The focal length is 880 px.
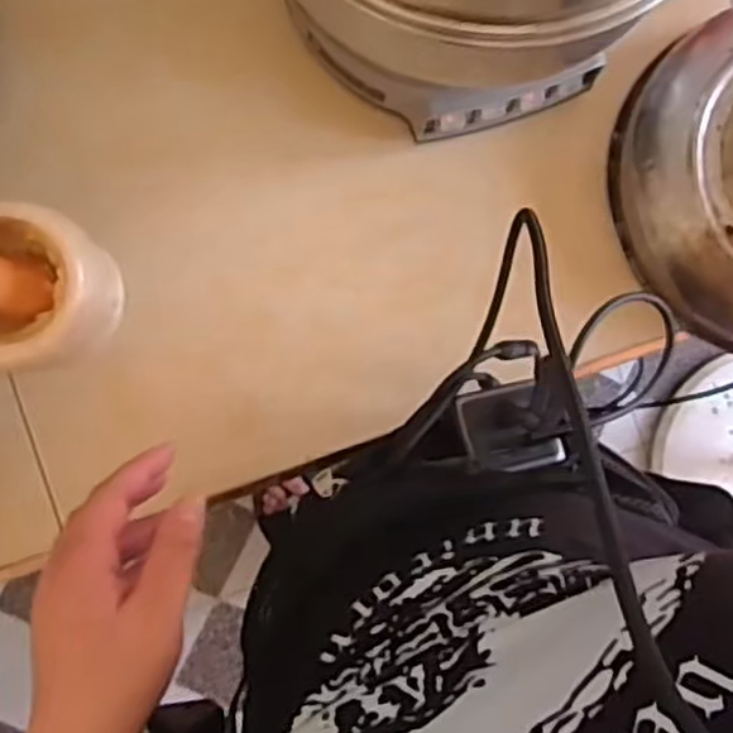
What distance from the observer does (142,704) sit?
385 mm

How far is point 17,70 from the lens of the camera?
65.3cm

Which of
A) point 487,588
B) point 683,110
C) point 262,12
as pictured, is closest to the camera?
point 487,588

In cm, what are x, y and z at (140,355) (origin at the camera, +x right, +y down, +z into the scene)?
(-15.7, -0.9, 64.8)

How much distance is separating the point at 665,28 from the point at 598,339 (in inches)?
10.11

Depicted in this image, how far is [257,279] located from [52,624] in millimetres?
325

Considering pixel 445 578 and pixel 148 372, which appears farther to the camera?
pixel 148 372

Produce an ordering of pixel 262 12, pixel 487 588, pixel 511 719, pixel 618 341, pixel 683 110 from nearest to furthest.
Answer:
pixel 511 719 < pixel 487 588 < pixel 683 110 < pixel 262 12 < pixel 618 341

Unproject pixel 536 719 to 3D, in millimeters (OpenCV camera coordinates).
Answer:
(50, 102, 254)

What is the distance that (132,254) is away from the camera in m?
0.654

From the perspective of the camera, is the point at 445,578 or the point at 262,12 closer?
the point at 445,578

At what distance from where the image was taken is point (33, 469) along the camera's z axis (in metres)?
0.645

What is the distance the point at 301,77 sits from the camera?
2.190ft

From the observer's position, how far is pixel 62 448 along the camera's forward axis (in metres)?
0.647

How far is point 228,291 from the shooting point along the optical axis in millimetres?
660

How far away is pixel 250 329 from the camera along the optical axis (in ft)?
2.178

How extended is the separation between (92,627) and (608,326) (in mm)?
503

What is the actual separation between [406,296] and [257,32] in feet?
0.740

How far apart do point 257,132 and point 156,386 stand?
0.662ft

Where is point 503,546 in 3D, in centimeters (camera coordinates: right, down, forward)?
(6.2, 7.9, 38.9)

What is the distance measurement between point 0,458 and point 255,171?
271mm

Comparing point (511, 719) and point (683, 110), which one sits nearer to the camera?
point (511, 719)

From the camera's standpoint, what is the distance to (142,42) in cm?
66.3
